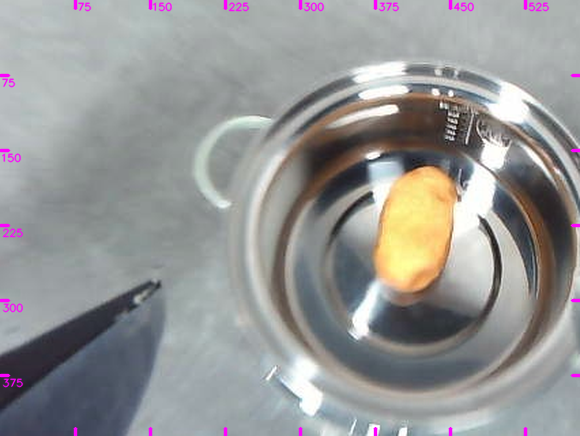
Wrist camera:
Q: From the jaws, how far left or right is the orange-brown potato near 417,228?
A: Right: 2.6 centimetres
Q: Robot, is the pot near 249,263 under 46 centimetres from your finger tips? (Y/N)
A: Y
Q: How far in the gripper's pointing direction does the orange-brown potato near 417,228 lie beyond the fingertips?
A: 25.4 centimetres
